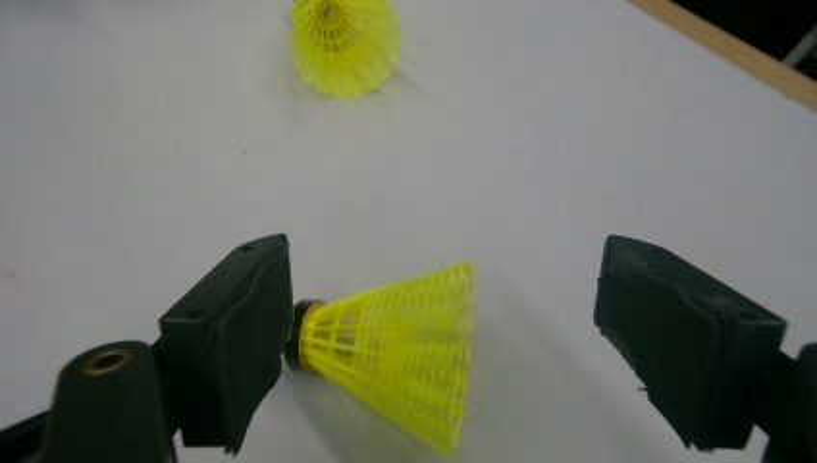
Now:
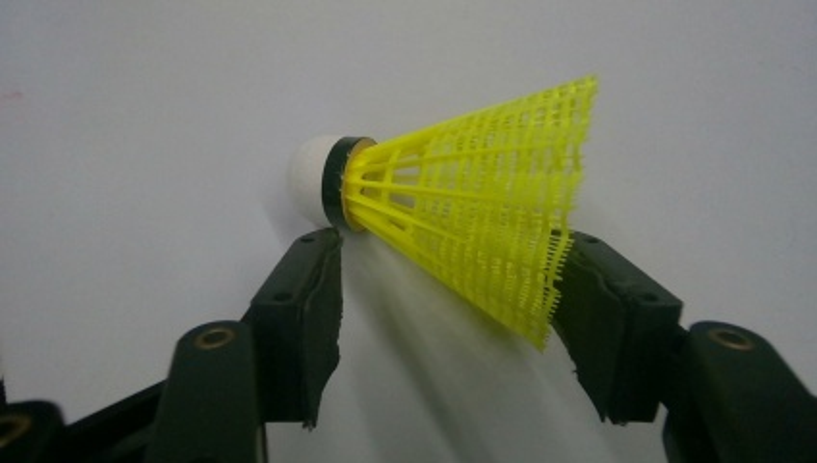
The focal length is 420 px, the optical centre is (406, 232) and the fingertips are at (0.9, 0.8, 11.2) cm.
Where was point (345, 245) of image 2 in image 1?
[299, 383]
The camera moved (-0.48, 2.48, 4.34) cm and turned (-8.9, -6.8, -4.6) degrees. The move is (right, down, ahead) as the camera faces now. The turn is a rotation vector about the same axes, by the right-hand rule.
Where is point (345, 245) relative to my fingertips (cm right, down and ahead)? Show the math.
In image 1: (299, 383)
Lens distortion: small
Corrected for the turn = (299, 383) rotated by (8.9, 6.8, 4.6) degrees = (346, 304)
Shift in y = 304 - 245 = 59 px
Pixels from centre = 304 - 232 = 72 px
Depth = (focal length * move down - pixels from centre * move ahead) / shift = (420 * 2.48 - 72 * 4.34) / 59 = (1041.6 - 312.48) / 59 = 729.12 / 59 = 12.4 cm
Right of the camera = (x - centre x) * depth / focal length = (345 - 406) * 12.4 / 420 = -1.8 cm
Down from the camera = (y - centre y) * depth / focal length = (245 - 232) * 12.4 / 420 = 0.4 cm
Offset = (right, down, depth) - fingertips = (-1.8, 0.4, 12.4) - (0.9, 0.8, 11.2) = (-2.7, -0.4, 1.2) cm
Between the fingers? maybe
